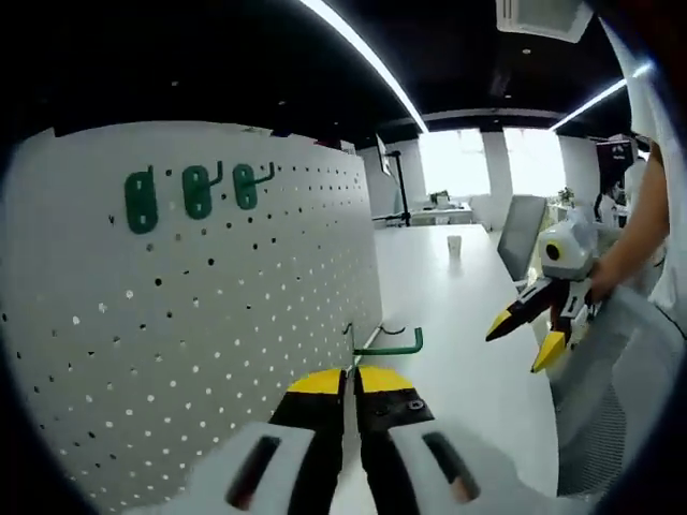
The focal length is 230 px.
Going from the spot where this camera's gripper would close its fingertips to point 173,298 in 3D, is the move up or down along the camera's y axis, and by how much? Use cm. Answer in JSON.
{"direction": "up", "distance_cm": 2.3}

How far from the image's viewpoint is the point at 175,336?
5.19 inches

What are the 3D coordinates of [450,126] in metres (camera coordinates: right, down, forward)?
(2.594, -3.407, 4.493)

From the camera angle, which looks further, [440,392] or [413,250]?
[413,250]

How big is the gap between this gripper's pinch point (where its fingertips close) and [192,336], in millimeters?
124

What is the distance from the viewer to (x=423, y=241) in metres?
1.315

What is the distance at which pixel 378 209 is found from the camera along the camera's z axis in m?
5.330

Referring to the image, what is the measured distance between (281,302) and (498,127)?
256.59 inches

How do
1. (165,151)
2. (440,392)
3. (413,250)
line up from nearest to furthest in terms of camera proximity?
(165,151) → (440,392) → (413,250)

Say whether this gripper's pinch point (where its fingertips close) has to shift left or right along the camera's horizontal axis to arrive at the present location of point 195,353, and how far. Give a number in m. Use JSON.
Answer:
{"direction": "left", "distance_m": 0.121}

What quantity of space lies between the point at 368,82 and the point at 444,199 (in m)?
2.392

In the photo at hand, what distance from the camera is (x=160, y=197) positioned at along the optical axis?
12.1cm

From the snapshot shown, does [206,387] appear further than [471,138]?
No

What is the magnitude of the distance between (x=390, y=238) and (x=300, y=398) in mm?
1551

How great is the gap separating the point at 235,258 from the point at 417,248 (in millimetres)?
1111

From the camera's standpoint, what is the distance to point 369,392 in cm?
7.6

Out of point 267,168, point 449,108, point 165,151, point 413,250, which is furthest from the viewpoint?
point 449,108

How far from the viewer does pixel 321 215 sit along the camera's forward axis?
306mm

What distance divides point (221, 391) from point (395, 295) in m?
0.567

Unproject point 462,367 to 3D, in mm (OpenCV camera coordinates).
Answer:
(200, 181, 325)

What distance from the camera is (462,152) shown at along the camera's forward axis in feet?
15.162

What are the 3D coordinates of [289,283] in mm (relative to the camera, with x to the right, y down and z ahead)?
(-65, 24, 251)

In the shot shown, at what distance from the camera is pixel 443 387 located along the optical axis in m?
0.293

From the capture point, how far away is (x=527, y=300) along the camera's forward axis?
0.226 m

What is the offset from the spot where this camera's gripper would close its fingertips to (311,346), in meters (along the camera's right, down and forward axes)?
(-0.043, 0.060, 0.162)

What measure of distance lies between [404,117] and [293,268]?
16.894 feet

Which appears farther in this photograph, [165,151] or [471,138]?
[471,138]
